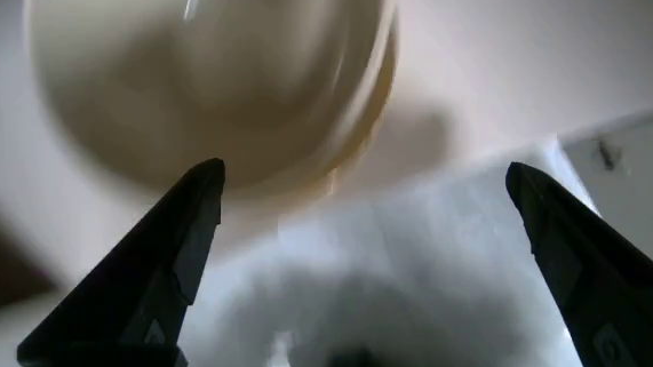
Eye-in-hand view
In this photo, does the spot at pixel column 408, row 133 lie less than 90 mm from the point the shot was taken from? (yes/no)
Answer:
no
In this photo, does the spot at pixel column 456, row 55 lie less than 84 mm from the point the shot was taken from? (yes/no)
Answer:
no
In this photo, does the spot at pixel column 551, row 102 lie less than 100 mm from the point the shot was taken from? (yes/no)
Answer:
no
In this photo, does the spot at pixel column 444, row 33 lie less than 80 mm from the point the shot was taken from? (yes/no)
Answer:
no
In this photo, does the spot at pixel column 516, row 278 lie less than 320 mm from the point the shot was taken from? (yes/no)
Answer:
no
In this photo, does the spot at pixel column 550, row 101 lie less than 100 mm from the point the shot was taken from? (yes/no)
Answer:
no
